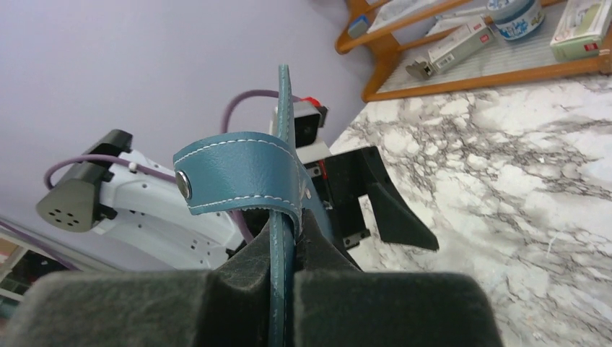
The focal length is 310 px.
Question: Is the surface at (516, 69) or is the surface at (68, 89) the farther one from the camera? Answer in a sentence.
Answer: Comparing the surface at (516, 69) with the surface at (68, 89), the object at greater depth is the surface at (68, 89).

Question: Is the surface at (354, 116) or is the surface at (119, 270) the farther one from the camera? Answer in a sentence.
Answer: Comparing the surface at (354, 116) with the surface at (119, 270), the object at greater depth is the surface at (354, 116).

Question: Is the surface at (468, 19) or is the surface at (390, 81) the farther one from the camera? Answer in a sentence.
Answer: Comparing the surface at (468, 19) with the surface at (390, 81), the object at greater depth is the surface at (390, 81).

Question: Using depth, how far is the surface at (294, 58) from the surface at (516, 69)? [centimeters] Answer in a sentence.
Answer: The distance separating the surface at (294, 58) and the surface at (516, 69) is roughly 45.8 cm.

Question: Distance of the surface at (294, 58) from the lens? [centimeters] Answer in a sentence.
Answer: Relative to the camera, the surface at (294, 58) sits at a depth of 75.0 cm.

